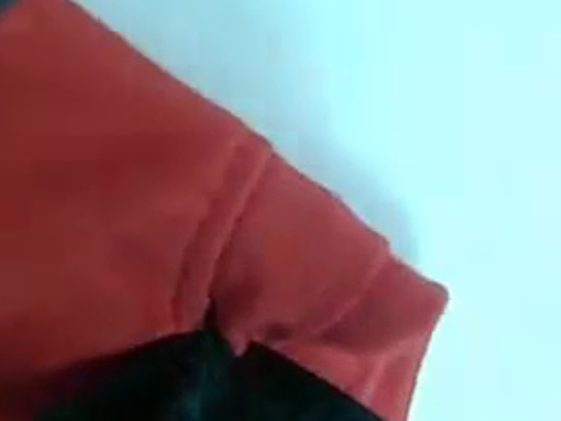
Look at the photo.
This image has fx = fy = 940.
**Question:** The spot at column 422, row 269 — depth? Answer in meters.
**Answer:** 0.124

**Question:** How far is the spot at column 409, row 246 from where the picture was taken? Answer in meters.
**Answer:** 0.123

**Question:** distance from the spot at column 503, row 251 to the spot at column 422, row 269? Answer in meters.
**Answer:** 0.011

